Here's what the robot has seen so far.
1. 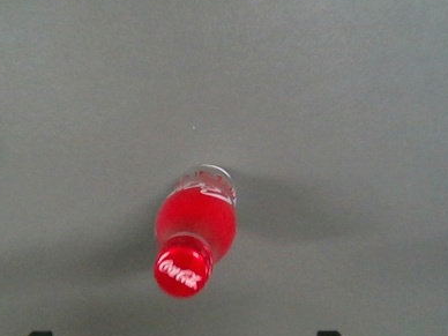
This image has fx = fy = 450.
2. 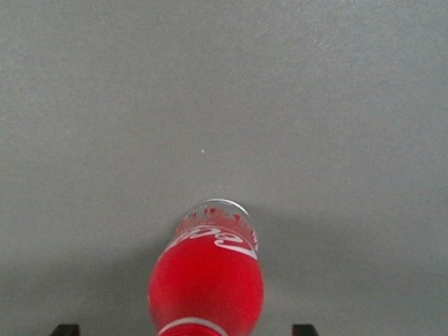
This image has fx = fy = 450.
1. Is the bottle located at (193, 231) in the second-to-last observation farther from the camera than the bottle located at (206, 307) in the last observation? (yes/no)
yes
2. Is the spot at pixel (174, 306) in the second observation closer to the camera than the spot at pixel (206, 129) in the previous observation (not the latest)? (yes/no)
yes
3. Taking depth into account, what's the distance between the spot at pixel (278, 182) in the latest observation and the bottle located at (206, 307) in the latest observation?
153 millimeters
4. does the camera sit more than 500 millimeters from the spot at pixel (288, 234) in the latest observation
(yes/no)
no
